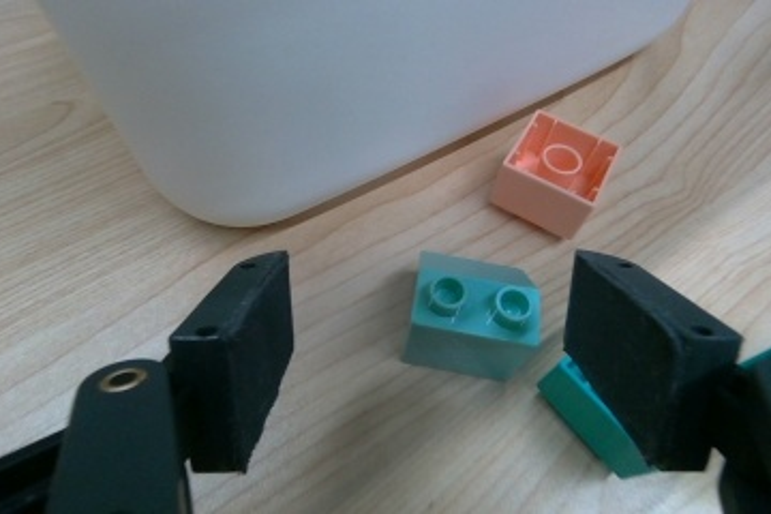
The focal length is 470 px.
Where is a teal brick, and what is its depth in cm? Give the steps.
Pixel: (474, 313)
Opposite edges: (413, 306), (537, 330)
Size in pixels = sqrt((537 - 413)^2 + (330 - 306)^2) = 126 px
Real size ≈ 3.1 cm
Distance from the camera = focal length * real size / size in pixels = 470 * 3.1 / 126 = 11.6 cm
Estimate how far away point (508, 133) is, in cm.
19.0
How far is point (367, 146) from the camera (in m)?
0.141
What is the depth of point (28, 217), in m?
0.154
